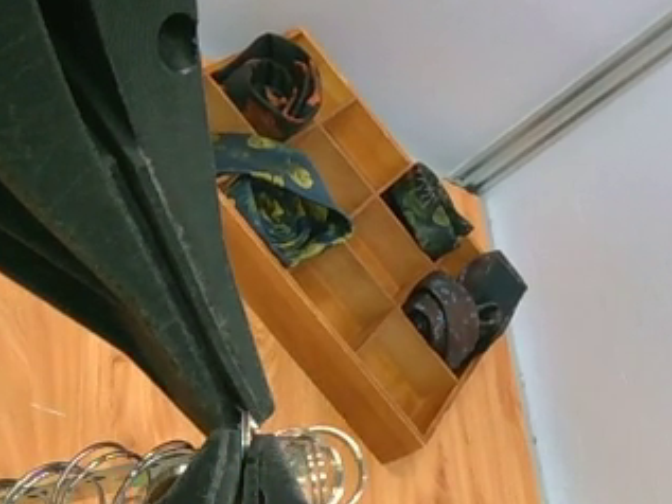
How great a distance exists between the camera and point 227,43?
0.856 m

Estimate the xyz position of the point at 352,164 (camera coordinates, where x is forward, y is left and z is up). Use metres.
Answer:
(0.765, -0.014, 0.078)

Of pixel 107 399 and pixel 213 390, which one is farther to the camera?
pixel 107 399

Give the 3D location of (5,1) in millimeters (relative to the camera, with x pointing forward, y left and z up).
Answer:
(108, 43, 33)

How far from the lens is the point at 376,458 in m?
0.666

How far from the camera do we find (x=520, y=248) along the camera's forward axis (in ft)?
3.160

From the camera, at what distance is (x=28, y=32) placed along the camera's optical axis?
113mm

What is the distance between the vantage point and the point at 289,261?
643 millimetres

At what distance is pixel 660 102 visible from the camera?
2.899 ft

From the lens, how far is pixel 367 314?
0.716 meters

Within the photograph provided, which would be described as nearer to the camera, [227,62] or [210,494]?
[210,494]

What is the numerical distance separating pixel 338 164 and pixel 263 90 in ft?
0.306

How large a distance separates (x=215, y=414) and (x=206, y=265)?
0.104 ft

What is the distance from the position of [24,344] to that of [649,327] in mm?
575

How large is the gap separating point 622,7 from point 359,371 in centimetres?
48.7

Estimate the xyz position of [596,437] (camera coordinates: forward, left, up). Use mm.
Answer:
(800, -252, -180)

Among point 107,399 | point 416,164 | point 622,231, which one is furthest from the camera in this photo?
point 622,231

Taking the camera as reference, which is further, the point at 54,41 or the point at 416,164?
the point at 416,164

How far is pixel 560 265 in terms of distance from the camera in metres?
0.910

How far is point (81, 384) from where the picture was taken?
0.522m

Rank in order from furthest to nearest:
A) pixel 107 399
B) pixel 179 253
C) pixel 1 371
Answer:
pixel 107 399 > pixel 1 371 > pixel 179 253

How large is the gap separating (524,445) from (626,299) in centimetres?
17.5

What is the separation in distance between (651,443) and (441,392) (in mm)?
208
